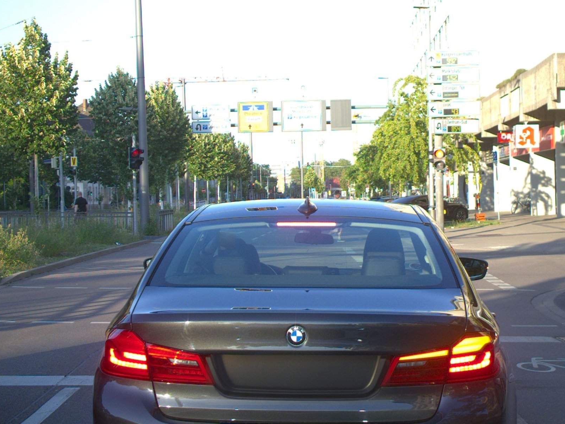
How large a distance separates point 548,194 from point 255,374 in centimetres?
5931

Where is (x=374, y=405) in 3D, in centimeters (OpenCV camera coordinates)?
(34, 71, 450)

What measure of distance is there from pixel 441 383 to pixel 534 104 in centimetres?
5195

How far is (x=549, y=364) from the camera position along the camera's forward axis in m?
10.8

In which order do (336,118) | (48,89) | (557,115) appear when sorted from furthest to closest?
1. (336,118)
2. (557,115)
3. (48,89)

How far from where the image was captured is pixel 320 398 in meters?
4.55

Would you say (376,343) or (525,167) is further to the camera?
(525,167)

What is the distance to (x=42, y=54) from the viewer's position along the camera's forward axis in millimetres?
34901

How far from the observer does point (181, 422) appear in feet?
15.1

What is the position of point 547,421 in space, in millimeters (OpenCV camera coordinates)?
(1772, 1391, 8093)

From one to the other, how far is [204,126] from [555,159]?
23.1m

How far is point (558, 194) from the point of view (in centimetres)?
6222

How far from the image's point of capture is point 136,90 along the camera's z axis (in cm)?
5223

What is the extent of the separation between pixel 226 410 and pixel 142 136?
155 ft

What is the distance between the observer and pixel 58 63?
3490 cm

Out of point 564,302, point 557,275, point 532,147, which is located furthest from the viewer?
point 532,147

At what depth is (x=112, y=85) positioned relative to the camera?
2044 inches

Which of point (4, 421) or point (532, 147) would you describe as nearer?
point (4, 421)

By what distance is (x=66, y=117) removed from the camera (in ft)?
113

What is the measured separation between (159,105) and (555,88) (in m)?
17.0

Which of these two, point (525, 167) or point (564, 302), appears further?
point (525, 167)

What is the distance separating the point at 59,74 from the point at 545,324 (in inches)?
909

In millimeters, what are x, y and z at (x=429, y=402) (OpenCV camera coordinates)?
(542, 696, 4460)
